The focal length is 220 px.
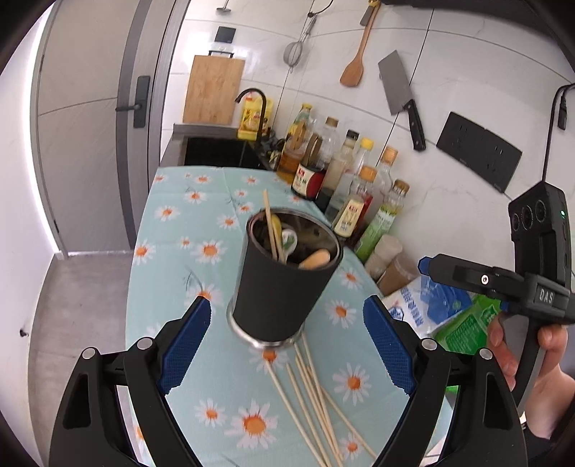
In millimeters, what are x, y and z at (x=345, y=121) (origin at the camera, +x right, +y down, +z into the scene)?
(177, -369, 604)

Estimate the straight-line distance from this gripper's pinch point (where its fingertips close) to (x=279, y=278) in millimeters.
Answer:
74

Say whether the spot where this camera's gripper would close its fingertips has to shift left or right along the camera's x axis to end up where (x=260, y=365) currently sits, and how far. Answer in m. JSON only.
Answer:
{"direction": "left", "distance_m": 0.038}

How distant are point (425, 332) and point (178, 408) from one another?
412mm

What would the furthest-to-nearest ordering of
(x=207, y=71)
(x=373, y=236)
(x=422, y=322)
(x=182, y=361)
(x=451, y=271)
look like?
(x=207, y=71) → (x=373, y=236) → (x=422, y=322) → (x=451, y=271) → (x=182, y=361)

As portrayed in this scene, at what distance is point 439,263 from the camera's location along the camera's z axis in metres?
0.118

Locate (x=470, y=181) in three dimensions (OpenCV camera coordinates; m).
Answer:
(0.337, -0.110, 0.300)

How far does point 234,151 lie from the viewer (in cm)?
106.0

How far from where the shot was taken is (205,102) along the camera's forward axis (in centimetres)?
88.5

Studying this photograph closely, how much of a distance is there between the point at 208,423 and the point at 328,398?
16.1cm

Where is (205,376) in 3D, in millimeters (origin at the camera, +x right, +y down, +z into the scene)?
(-107, 174, 230)

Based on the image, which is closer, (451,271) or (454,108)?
(451,271)

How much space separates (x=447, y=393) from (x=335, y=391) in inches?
9.77

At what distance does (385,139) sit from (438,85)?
0.208 m

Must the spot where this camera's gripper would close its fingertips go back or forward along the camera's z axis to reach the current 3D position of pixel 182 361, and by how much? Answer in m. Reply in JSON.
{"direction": "back", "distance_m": 0.054}

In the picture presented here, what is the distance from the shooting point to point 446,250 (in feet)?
1.180

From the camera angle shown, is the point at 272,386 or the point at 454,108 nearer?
the point at 272,386

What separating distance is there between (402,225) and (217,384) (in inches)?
18.58

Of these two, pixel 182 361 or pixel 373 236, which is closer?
pixel 182 361

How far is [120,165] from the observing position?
3.045ft

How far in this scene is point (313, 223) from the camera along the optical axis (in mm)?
276

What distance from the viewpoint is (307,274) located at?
0.200 m

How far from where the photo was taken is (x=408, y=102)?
377 mm

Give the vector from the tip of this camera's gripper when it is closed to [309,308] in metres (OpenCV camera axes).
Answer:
(0.026, 0.049, 0.131)

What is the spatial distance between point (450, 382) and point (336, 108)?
2.518 ft

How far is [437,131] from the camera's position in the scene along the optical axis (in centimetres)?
34.5

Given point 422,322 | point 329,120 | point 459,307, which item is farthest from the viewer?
point 329,120
